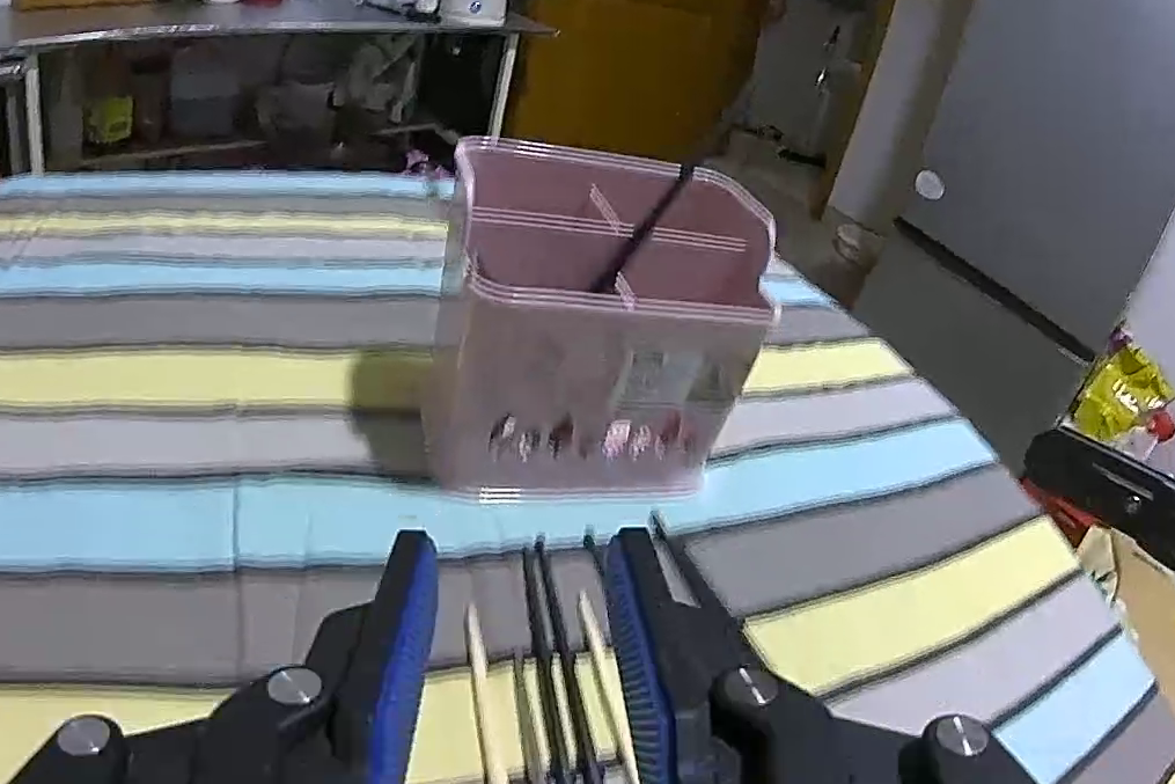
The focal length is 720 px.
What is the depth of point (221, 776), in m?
0.063
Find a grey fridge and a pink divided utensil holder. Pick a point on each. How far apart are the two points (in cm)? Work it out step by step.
Grey fridge: at (1062, 127), depth ≈ 88.6 cm
Pink divided utensil holder: at (604, 336), depth ≈ 29.2 cm
Offset across the image ≈ 95.7 cm
Depth offset = 88.6 - 29.2 = 59.4 cm
Straight-line distance = √(offset across the image² + depth offset²) = √(95.7² + 59.4²) = 112.6 cm
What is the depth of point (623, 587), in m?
0.103
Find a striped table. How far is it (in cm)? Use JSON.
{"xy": [66, 382], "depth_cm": 32.5}
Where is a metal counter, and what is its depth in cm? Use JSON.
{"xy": [267, 16], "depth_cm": 118.3}
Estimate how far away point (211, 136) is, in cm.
145.8
